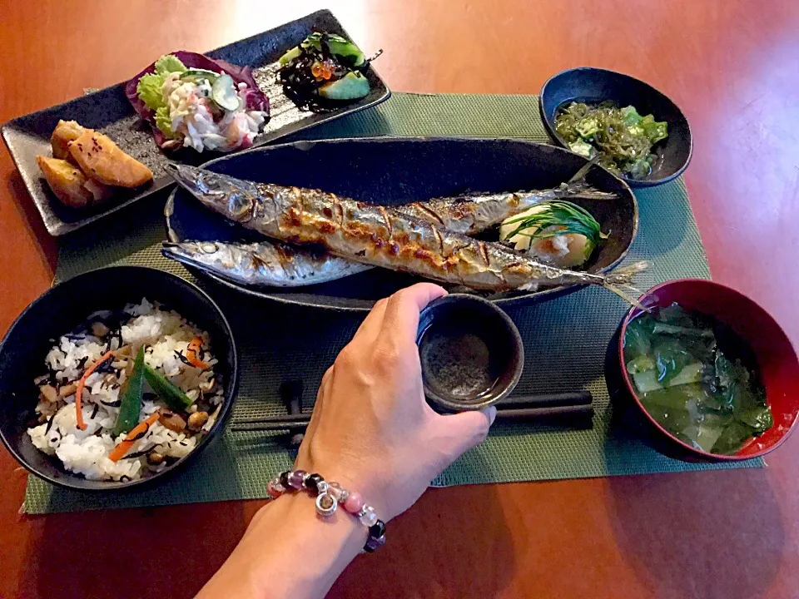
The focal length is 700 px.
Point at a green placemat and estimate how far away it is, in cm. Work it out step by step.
Location: (323, 334)
Opposite edges: (28, 483), (707, 274)
Span in the image = √((707 - 28)² + (483 - 274)²) = 710 px
Actual span ≈ 43.2 cm
Depth = focal length × actual span / span in the image = 700 × 43.2 / 710 = 42.6 cm
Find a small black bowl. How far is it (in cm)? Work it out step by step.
Location: (623, 96)
Opposite edges: (552, 76), (692, 151)
Span in the image = √((692 - 552)² + (151 - 76)²) = 159 px
Actual span ≈ 11.5 cm
Depth = focal length × actual span / span in the image = 700 × 11.5 / 159 = 50.6 cm
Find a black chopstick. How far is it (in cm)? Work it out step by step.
Location: (505, 411)
Opposite edges: (230, 426), (593, 406)
Span in the image = √((593 - 230)² + (426 - 406)²) = 364 px
Actual span ≈ 20.9 cm
Depth = focal length × actual span / span in the image = 700 × 20.9 / 364 = 40.2 cm
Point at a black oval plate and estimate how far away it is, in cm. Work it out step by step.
Location: (399, 187)
Opposite edges: (166, 210), (632, 194)
Span in the image = √((632 - 166)² + (210 - 194)²) = 466 px
Actual span ≈ 30.1 cm
Depth = focal length × actual span / span in the image = 700 × 30.1 / 466 = 45.2 cm
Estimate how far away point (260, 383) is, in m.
0.411
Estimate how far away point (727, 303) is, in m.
0.403
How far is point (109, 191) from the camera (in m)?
0.448
